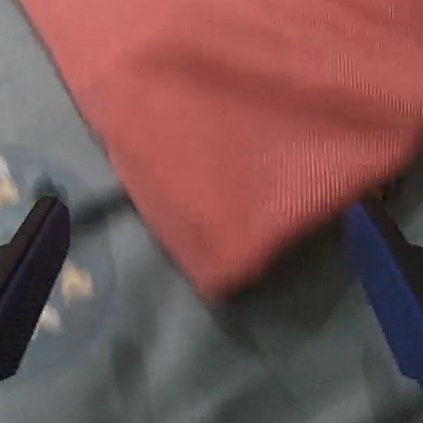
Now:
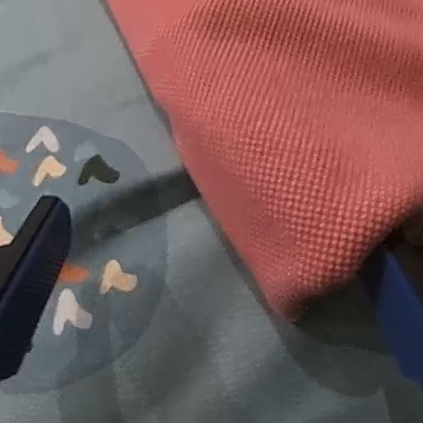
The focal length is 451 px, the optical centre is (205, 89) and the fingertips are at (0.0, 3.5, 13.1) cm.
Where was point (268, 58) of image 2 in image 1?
[190, 88]
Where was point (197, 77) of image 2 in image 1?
[129, 104]
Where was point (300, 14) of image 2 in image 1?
[217, 49]
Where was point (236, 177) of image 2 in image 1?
[167, 192]
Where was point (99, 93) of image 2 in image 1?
[41, 118]
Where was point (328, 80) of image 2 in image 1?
[243, 107]
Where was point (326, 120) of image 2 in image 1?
[242, 141]
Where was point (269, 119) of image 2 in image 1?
[193, 141]
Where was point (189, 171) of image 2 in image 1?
[126, 187]
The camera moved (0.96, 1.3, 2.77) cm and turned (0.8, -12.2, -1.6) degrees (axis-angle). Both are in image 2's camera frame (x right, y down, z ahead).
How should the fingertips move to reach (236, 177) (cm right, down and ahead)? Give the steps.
Same point in image 1: (167, 192)
Lens distortion: small
With the camera's turn undone = (167, 192) rotated by (-0.8, 12.2, 1.6) degrees = (260, 199)
Disparity in x = 260 - 236 = 24 px
Pixels from centre = 260 - 205 = 55 px
Depth = (focal length × move right - pixels from centre × move ahead) / disparity = (451 × 0.96 - 55 × 2.77) / 24 = (432.96 - 152.35) / 24 = 280.61 / 24 = 11.7 cm
Right of the camera = (x - centre x) × depth / focal length = (236 - 205) × 11.7 / 451 = 0.8 cm
Down from the camera = (y - centre y) × depth / focal length = (177 - 89) × 11.7 / 451 = 2.3 cm
From the fingertips = (right, down, depth) - fingertips = (0.8, 2.3, 11.7) - (0.0, 3.5, 13.1) = (0.8, -1.2, -1.4) cm
Would closing now pinch that exact spot? maybe
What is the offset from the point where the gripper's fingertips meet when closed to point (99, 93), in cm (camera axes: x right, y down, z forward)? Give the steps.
Same point in image 1: (41, 118)
Lens distortion: too large to triangulate
Depth by eye ≈ 17.1 cm
Right of the camera = (x - centre x) × depth / focal length = (99 - 205) × 17.1 / 451 = -4.0 cm
Down from the camera = (y - centre y) × depth / focal length = (93 - 89) × 17.1 / 451 = 0.2 cm
From the fingertips = (right, down, depth) - fingertips = (-4.0, 0.2, 17.1) - (0.0, 3.5, 13.1) = (-4.0, -3.3, 4.0) cm
Would closing now pinch that exact spot? no
